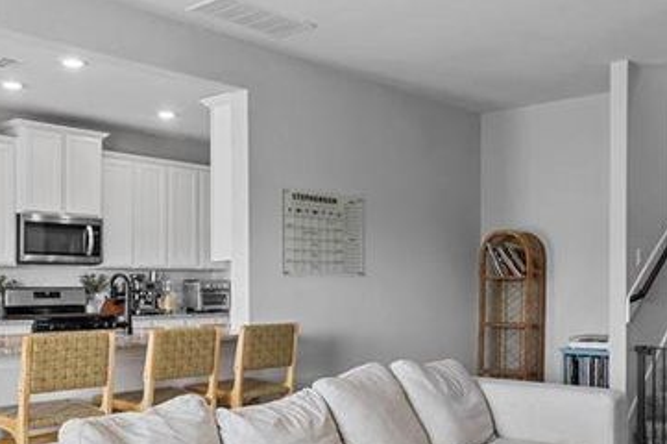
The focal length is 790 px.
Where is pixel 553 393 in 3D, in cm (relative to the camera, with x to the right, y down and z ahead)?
(102, 79, 352)

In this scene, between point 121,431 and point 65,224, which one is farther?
point 65,224

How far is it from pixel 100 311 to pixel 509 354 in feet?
11.6

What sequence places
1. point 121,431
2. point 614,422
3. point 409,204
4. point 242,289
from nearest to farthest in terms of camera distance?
1. point 121,431
2. point 614,422
3. point 242,289
4. point 409,204

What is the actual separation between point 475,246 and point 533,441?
336 centimetres

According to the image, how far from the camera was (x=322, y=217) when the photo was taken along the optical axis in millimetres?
5321

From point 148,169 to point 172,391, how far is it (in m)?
3.52

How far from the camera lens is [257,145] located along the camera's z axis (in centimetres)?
495

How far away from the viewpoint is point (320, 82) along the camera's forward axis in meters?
5.41

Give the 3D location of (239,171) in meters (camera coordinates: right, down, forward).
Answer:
(-0.56, -0.29, 4.90)

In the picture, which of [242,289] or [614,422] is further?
[242,289]

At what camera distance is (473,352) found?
6.68 m

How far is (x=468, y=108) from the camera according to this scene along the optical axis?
264 inches

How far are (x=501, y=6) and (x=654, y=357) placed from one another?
257 centimetres

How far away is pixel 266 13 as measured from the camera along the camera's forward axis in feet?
14.5

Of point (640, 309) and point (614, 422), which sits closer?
point (614, 422)

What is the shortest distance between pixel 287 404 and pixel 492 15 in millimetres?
2547

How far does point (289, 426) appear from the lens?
2775mm

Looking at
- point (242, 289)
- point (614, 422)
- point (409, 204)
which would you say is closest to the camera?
point (614, 422)

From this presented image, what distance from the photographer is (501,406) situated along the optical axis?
3.66 meters

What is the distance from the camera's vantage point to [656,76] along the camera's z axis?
549 cm

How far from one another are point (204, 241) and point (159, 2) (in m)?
3.83

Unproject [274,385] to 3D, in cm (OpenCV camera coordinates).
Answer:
(-34, 97, 461)
